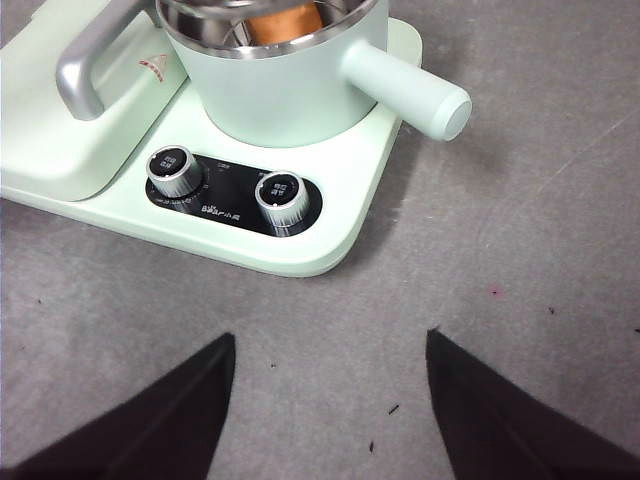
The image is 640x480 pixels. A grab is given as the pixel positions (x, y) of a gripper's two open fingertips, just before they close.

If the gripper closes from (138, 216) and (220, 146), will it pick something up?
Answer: No

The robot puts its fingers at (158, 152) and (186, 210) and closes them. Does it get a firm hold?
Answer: Yes

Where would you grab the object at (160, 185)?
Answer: [[148, 152], [196, 213]]

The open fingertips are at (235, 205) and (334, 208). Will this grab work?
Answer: Yes

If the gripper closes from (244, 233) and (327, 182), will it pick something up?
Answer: Yes

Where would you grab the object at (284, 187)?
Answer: [[246, 216], [322, 191]]

